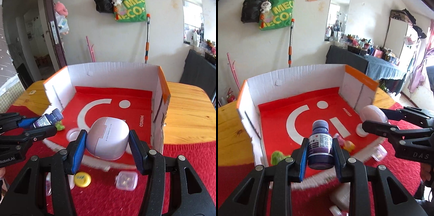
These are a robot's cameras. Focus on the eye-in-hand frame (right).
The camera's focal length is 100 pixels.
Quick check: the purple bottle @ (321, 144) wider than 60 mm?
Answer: no
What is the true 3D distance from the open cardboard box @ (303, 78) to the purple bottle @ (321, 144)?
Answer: 216 mm
